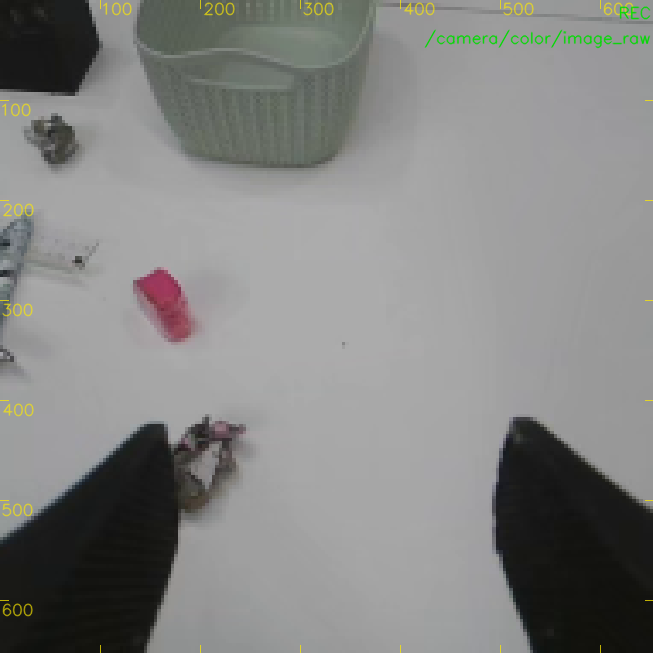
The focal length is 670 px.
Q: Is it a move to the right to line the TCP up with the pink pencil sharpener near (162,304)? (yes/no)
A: no
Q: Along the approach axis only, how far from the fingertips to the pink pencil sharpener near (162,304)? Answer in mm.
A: Close to 241 millimetres.
